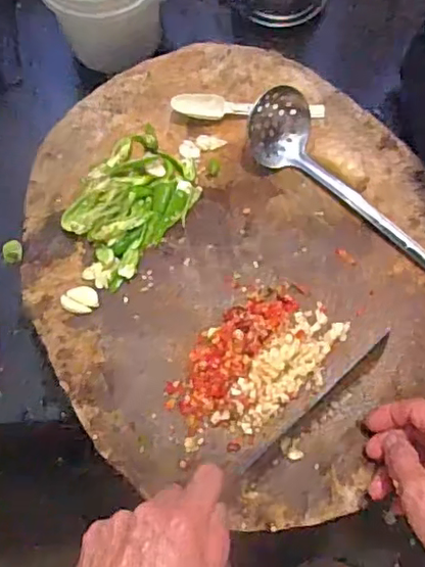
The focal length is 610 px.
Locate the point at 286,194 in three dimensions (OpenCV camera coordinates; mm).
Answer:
(66, -79, 534)

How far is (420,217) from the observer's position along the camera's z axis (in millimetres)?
535

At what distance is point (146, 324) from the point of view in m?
0.512

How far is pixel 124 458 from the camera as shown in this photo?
0.483 m

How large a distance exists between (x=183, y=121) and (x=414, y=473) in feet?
1.169

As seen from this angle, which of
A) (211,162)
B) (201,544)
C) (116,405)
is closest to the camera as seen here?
(201,544)

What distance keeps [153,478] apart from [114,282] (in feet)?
0.527

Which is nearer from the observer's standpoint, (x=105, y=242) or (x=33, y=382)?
(x=105, y=242)

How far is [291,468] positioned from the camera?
0.477 metres

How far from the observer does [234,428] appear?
48.6 cm

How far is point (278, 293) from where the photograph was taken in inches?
20.03

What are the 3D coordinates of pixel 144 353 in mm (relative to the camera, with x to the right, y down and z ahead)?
(-56, 58, 505)

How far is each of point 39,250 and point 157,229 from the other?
0.347 ft

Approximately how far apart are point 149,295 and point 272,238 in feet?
0.382

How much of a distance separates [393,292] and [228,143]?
7.81 inches

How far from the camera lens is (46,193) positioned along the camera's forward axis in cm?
54.4

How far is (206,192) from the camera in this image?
533mm

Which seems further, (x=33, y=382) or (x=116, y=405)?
(x=33, y=382)

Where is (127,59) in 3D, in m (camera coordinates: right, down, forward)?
(-0.088, -0.231, 0.615)

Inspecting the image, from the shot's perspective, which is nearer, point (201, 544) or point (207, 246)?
point (201, 544)

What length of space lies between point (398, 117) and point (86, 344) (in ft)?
1.314

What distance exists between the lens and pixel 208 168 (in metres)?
0.542

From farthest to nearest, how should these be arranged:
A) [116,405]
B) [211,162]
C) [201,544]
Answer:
[211,162], [116,405], [201,544]
